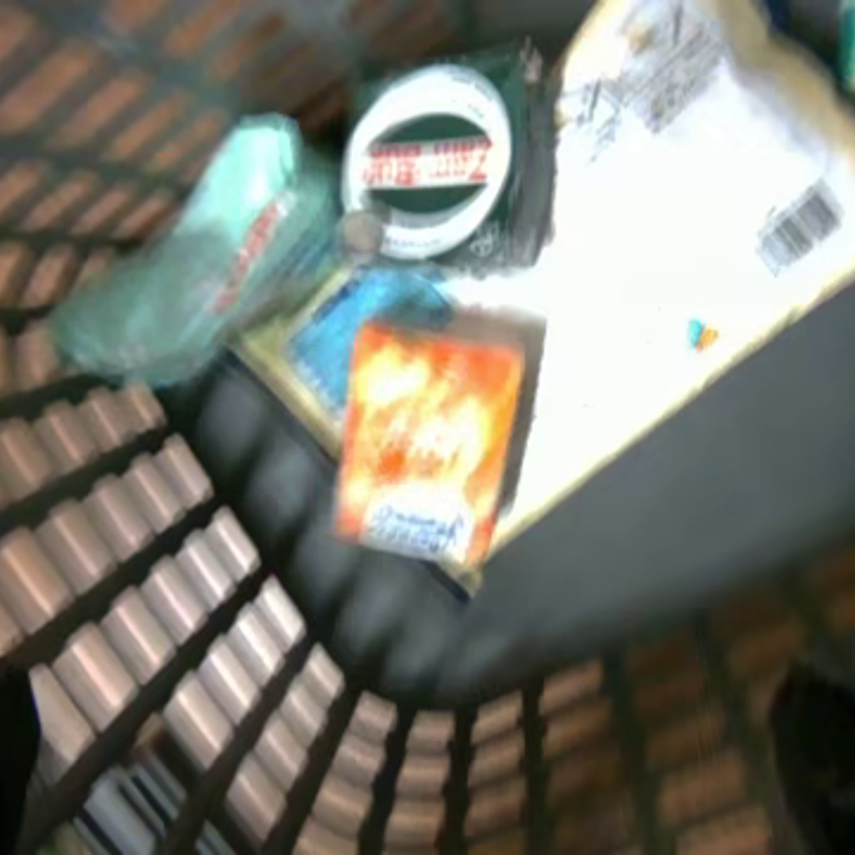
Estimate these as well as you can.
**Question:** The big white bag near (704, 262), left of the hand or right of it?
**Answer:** right

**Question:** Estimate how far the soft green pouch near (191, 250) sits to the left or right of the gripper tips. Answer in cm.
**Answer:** left: 6.9

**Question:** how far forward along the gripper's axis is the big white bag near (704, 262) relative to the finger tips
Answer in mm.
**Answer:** 171

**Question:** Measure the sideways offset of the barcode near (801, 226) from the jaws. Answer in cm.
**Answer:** right: 12.4

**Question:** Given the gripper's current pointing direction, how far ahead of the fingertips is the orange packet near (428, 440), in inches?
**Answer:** 6.0

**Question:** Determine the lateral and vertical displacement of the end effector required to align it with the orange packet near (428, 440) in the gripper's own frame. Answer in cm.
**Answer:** right: 1.0, then down: 4.1

